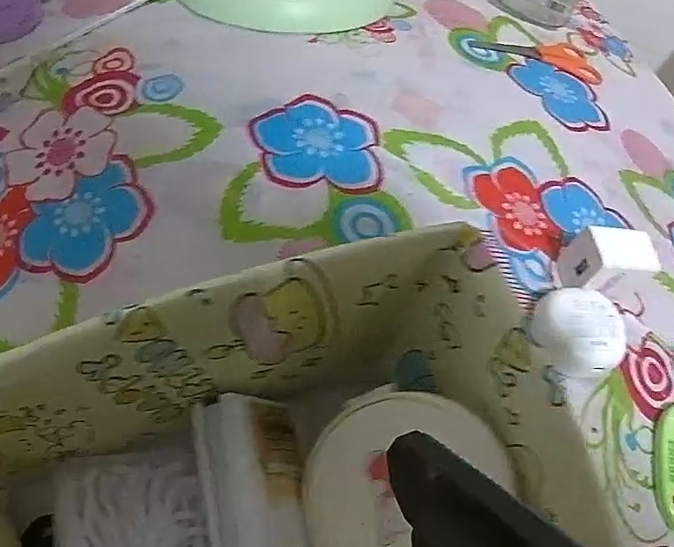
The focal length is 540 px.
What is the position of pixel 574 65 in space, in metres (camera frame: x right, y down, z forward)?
(0.212, -0.195, 0.425)

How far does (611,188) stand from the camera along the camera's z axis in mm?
346

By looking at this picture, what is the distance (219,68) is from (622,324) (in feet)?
0.930

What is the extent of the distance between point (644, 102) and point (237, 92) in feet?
1.190

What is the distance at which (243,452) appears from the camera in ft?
0.539

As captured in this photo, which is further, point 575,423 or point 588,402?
point 588,402

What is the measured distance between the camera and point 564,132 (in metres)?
0.366

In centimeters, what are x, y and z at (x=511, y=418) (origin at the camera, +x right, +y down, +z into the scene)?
(5.3, 4.0, 15.3)

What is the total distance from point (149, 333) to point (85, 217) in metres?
0.157

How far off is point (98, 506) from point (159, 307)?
87mm

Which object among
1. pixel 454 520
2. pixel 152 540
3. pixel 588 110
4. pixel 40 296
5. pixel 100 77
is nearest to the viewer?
pixel 454 520

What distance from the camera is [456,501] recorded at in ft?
0.258

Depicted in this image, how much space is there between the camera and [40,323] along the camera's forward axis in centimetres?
22.5

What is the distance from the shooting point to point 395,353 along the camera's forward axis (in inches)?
8.11

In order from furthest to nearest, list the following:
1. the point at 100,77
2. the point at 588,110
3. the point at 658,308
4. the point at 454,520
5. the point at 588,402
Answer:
the point at 588,110, the point at 100,77, the point at 658,308, the point at 588,402, the point at 454,520

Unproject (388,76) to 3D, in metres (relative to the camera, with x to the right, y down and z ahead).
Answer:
(0.039, -0.138, 0.358)

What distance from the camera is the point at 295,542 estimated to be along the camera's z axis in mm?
163

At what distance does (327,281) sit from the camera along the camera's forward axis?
0.506 ft

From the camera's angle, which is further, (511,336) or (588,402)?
(588,402)

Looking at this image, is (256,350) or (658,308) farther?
(658,308)

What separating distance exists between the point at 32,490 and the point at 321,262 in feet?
0.447

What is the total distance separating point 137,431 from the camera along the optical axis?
17.0 cm

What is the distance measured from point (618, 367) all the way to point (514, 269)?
0.259 feet
